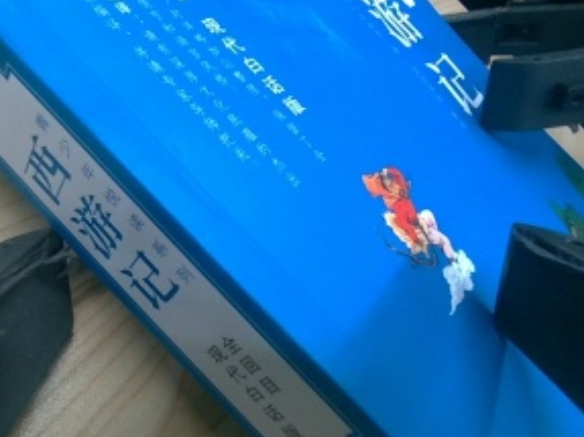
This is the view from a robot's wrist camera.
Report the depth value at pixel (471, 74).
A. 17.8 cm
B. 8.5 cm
A. 17.8 cm
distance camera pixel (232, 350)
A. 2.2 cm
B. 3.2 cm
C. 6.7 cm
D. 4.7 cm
C. 6.7 cm
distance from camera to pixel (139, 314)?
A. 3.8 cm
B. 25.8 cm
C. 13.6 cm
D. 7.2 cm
D. 7.2 cm
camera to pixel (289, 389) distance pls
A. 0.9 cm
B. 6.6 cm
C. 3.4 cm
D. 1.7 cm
B. 6.6 cm
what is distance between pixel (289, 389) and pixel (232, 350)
1.0 cm.
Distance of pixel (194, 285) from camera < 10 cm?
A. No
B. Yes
B. Yes
